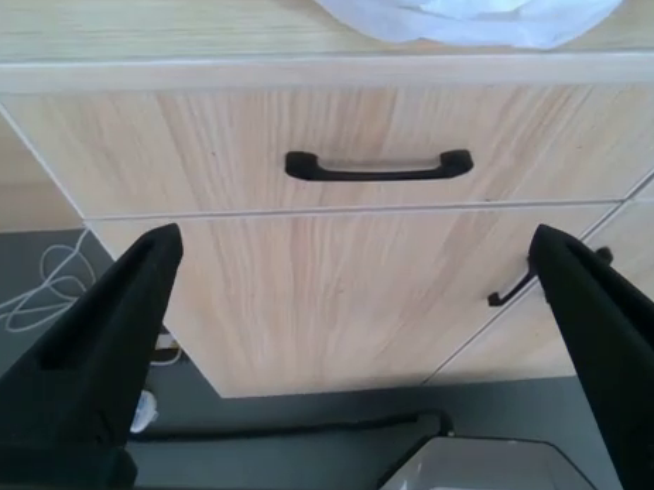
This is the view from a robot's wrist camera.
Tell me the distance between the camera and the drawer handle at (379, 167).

roughly 331 mm

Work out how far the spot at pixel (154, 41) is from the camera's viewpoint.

roughly 235 mm

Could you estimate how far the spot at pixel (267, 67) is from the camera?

roughly 245 mm

